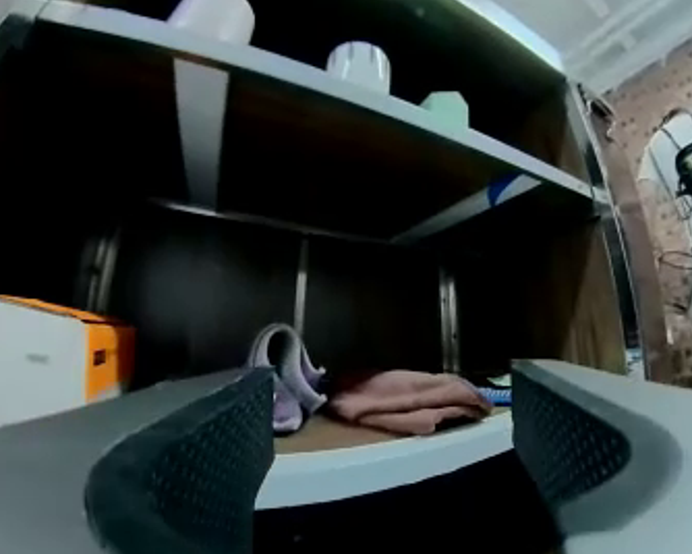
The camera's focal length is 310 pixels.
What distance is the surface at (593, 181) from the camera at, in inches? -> 16.1
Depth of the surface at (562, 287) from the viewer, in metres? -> 0.481
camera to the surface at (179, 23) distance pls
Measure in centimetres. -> 22.3
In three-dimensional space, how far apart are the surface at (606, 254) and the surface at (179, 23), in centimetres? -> 63.8
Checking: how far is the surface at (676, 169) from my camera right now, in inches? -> 33.6
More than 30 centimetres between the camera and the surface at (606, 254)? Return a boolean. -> True
